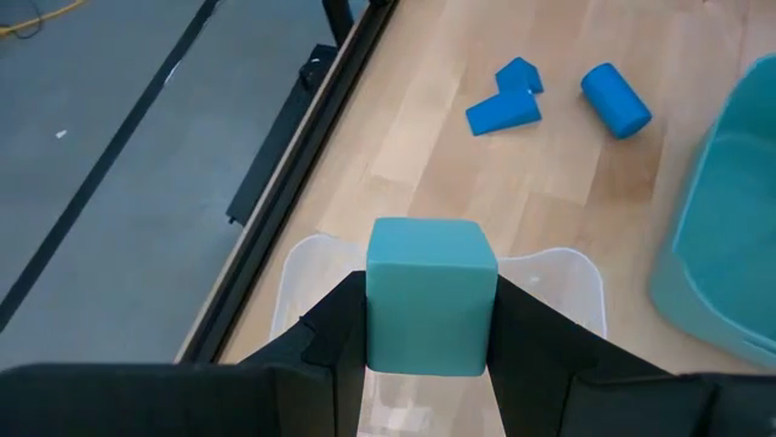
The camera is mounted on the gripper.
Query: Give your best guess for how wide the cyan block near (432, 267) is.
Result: Something like 1.1 inches.
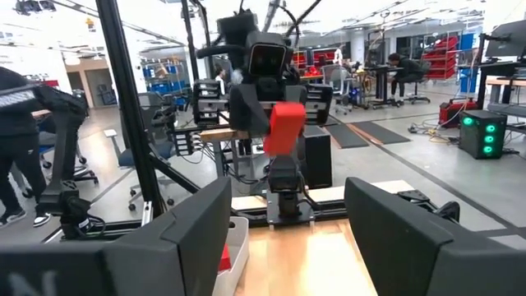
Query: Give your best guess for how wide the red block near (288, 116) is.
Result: Something like 1.3 inches.
